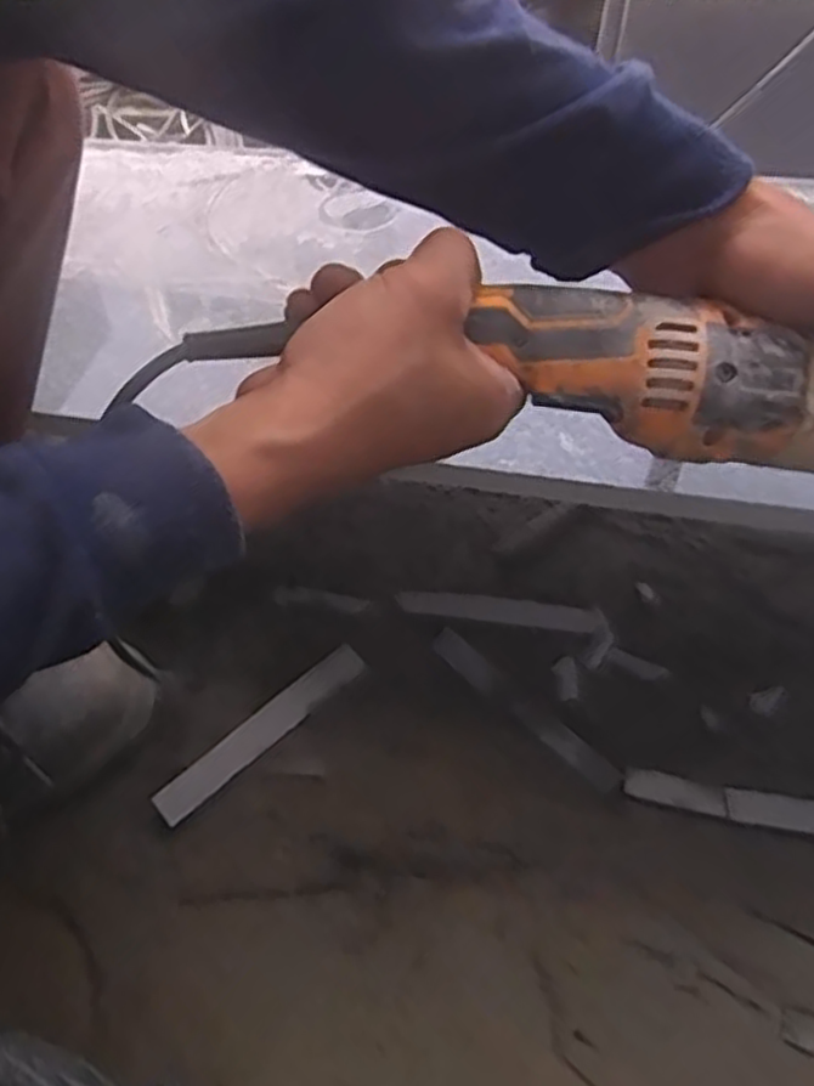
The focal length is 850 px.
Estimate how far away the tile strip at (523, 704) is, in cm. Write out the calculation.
Edges: (437, 637), (618, 789)
True size ~ 16.7 cm
Size in the image = sqrt((618 - 437)**2 + (789 - 637)**2) = 236 px
Distance from the camera = focal length * true size / size in the image = 850 * 16.7 / 236 = 60.1 cm
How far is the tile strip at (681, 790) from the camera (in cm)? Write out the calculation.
Edges: (624, 780), (726, 806)
True size ~ 6.9 cm
Size in the image = sqrt((726 - 624)**2 + (806 - 780)**2) = 105 px
Distance from the camera = focal length * true size / size in the image = 850 * 6.9 / 105 = 55.9 cm
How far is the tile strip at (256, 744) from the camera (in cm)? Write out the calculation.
Edges: (160, 814), (357, 653)
True size ~ 17.8 cm
Size in the image = sqrt((357 - 160)**2 + (814 - 653)**2) = 254 px
Distance from the camera = focal length * true size / size in the image = 850 * 17.8 / 254 = 59.6 cm
